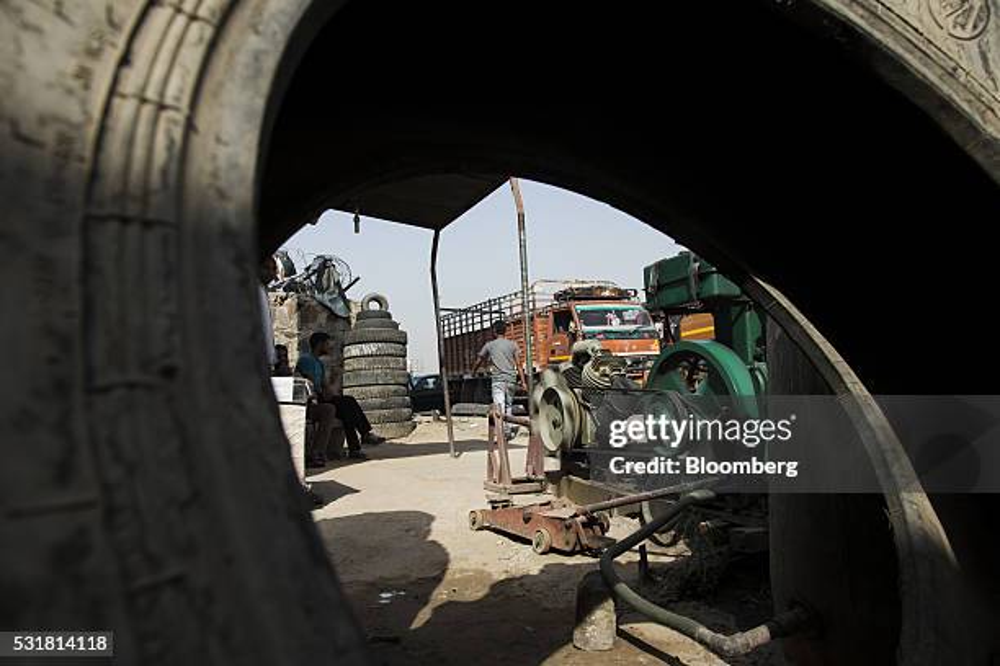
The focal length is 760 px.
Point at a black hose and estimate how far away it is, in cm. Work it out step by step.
Location: (682, 621)
Edges: (615, 544), (768, 642)
Apparent size = sqrt((768 - 615)**2 + (642 - 544)**2) = 182 px
Actual size ~ 96.3 cm
Distance from the camera = focal length * actual size / apparent size = 760 * 96.3 / 182 = 402.1 cm
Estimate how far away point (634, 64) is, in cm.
331.6
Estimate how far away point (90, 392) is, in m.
2.11
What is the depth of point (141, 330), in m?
2.15
